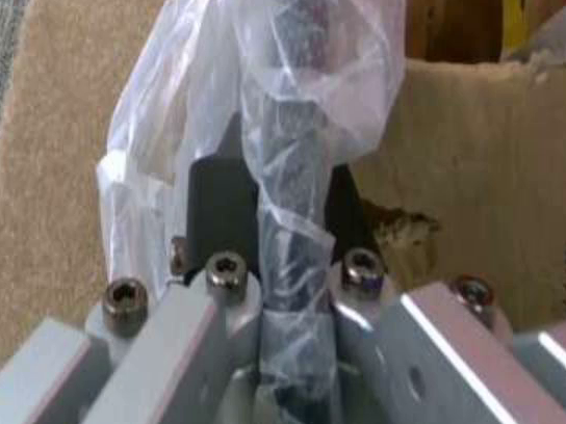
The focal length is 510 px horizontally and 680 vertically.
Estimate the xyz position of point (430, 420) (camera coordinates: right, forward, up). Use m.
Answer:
(0.024, 0.090, -0.025)

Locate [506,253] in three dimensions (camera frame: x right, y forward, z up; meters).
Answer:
(0.068, 0.168, -0.009)

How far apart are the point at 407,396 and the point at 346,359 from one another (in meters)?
0.015

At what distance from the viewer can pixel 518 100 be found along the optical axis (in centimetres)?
16.1

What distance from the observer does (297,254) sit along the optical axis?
0.104 m

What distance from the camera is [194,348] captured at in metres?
0.083

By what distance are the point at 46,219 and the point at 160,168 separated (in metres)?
0.253

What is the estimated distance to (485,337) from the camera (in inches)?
3.42

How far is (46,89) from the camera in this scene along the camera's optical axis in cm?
39.8

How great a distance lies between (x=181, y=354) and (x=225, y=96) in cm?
6.9

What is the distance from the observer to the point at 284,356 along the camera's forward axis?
10.3 cm

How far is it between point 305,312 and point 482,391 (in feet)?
0.115

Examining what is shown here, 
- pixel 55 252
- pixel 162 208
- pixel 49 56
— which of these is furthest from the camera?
pixel 49 56

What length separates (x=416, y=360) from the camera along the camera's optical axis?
0.091 m

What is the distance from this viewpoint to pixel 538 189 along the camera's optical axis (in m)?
0.164

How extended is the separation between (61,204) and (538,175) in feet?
1.070

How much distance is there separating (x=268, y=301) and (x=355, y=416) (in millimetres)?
24

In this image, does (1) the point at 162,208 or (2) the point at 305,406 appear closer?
(2) the point at 305,406

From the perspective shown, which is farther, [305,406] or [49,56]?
[49,56]

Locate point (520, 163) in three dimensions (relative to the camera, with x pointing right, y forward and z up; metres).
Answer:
(0.071, 0.163, 0.012)

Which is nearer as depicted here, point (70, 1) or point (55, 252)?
point (55, 252)

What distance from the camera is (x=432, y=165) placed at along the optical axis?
0.165m

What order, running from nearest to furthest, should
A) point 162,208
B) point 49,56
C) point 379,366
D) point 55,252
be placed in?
point 379,366
point 162,208
point 55,252
point 49,56
